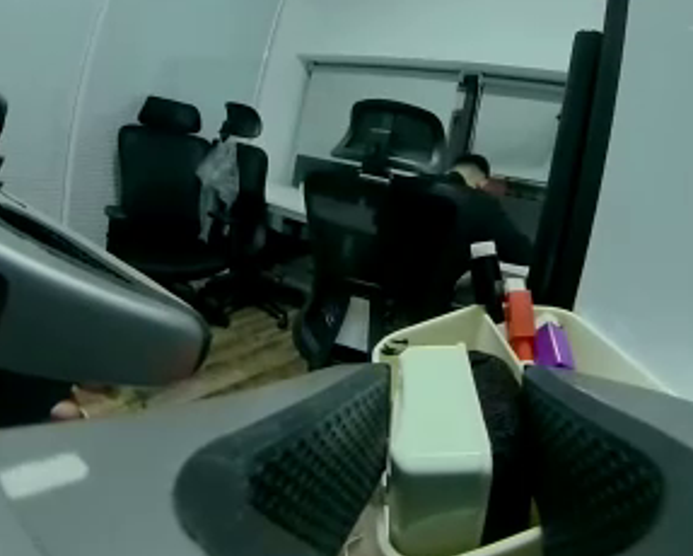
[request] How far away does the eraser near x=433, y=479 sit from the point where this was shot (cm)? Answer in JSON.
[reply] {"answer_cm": 8.8}
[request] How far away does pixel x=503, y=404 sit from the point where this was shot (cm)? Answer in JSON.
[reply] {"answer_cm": 10.4}
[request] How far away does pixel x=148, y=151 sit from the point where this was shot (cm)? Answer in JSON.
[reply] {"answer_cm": 187.2}
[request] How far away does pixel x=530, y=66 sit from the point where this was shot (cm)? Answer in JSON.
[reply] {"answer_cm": 165.0}
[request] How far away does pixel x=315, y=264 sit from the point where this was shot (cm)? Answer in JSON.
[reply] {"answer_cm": 125.2}
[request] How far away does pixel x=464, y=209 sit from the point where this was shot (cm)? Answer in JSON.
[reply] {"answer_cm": 94.9}
